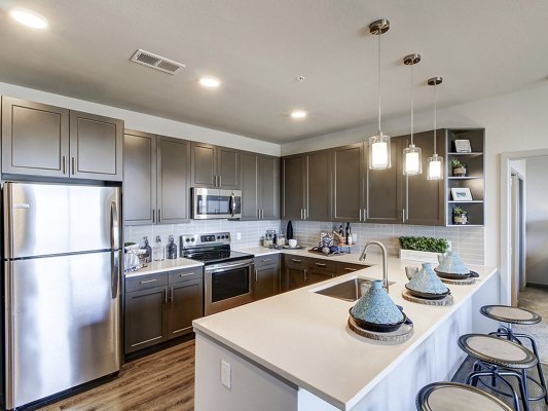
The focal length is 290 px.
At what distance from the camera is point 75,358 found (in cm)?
240

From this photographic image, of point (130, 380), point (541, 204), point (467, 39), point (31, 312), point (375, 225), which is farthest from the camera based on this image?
point (541, 204)

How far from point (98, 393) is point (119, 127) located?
2246mm

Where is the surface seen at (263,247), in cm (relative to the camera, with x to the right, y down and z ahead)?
(-15, 65, 462)

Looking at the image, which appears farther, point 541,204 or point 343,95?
point 541,204

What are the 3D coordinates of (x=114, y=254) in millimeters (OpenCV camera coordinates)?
(-1364, 420, 2577)

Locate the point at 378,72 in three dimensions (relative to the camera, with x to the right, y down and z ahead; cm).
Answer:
(84, -107, 232)

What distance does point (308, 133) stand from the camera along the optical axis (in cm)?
426

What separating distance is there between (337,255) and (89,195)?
9.18 feet

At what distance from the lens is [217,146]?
151 inches

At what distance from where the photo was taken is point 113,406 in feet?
7.42

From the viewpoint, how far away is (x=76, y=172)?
2506 mm

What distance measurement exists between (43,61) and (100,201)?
1104 millimetres

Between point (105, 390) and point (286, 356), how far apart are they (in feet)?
6.85

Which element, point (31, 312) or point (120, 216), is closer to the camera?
point (31, 312)

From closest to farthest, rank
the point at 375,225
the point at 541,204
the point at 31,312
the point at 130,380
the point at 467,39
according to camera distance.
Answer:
the point at 467,39 → the point at 31,312 → the point at 130,380 → the point at 375,225 → the point at 541,204

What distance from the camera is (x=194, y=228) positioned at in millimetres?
3916

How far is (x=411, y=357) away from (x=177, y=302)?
2.33 metres

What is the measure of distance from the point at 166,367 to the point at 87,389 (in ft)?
2.00

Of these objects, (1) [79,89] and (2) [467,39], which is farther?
(1) [79,89]

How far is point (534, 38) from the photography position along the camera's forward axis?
5.99 ft

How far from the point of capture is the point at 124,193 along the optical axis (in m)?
3.04

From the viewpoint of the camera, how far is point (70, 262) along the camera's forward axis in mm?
2354
